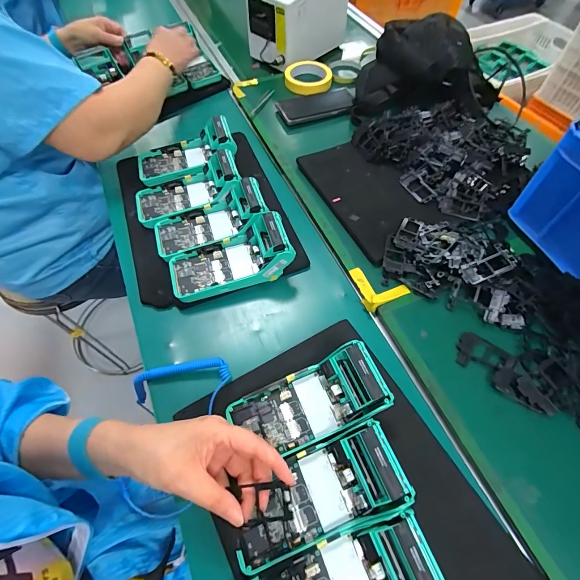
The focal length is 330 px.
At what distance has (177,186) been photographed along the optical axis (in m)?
0.56

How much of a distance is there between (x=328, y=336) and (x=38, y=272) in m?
0.60

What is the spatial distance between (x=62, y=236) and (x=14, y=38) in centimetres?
33.1

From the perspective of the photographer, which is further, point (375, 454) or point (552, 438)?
point (552, 438)

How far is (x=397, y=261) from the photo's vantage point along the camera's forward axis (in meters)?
0.47

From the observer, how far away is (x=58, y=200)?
2.005ft

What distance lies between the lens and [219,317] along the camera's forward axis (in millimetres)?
465

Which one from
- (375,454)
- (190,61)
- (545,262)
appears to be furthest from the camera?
(190,61)

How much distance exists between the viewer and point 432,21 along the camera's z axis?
2.045ft

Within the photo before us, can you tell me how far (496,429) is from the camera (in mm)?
369

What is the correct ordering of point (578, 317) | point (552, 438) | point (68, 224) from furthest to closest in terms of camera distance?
1. point (68, 224)
2. point (578, 317)
3. point (552, 438)

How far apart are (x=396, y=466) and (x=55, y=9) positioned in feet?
5.71

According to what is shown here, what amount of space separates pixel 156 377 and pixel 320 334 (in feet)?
0.70

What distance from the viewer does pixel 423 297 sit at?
1.493 ft

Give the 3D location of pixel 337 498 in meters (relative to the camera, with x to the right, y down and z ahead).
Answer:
(0.048, 0.212, 0.335)

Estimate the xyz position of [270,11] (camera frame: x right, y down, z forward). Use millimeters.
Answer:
(-44, -631, 749)

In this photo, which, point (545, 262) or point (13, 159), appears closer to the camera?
point (545, 262)

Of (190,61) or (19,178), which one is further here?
(190,61)

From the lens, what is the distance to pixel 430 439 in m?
0.36

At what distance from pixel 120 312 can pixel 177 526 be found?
107.3 cm

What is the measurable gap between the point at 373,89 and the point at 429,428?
0.62m

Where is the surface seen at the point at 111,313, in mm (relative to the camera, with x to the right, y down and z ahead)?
(-694, 93, 1284)

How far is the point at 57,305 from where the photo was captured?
80.1 cm
